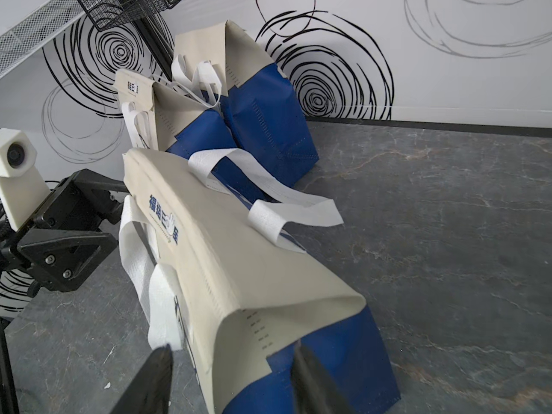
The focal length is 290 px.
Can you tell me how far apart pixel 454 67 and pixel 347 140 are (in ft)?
0.56

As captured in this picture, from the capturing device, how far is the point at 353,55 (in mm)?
514

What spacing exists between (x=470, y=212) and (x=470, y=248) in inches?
1.90

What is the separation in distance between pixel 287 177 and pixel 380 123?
19.7 cm

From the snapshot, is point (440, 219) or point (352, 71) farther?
point (352, 71)

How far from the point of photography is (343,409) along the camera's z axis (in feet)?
0.23

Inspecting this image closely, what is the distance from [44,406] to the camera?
0.42m

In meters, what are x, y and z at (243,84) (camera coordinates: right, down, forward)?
(-0.046, -0.155, 0.382)

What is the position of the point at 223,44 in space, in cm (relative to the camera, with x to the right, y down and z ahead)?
(-6.6, -18.8, 34.2)

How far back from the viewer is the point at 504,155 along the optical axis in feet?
1.37

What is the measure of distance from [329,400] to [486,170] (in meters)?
0.43

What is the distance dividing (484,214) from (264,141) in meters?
0.28

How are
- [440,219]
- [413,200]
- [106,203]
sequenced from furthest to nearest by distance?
1. [413,200]
2. [440,219]
3. [106,203]

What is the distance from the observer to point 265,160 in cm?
45.0

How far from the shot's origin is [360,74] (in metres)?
0.53

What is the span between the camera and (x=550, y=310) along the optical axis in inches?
12.18

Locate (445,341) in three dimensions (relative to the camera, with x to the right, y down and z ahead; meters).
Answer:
(0.162, 0.122, 0.317)

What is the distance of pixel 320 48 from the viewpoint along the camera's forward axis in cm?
53.5

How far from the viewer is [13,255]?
21.5 centimetres

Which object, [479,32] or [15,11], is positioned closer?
[479,32]

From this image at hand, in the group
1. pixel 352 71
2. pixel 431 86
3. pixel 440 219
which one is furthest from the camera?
pixel 352 71

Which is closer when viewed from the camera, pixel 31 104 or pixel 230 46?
pixel 230 46

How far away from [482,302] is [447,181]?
15.4cm
